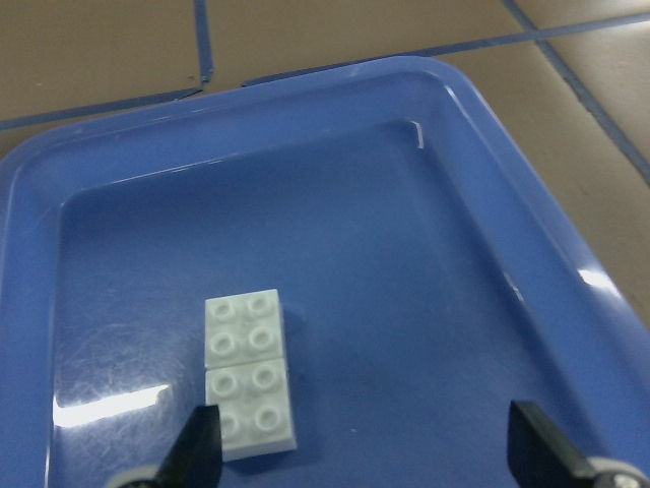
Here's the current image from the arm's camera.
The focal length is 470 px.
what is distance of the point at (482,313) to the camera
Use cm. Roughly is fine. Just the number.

22

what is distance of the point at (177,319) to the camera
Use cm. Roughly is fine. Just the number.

23

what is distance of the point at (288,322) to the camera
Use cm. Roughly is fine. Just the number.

22

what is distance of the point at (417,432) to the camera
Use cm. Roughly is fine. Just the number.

19

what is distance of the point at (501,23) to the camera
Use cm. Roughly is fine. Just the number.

36

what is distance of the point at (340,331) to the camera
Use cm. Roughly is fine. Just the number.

22

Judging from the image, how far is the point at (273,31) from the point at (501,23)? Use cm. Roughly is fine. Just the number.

17

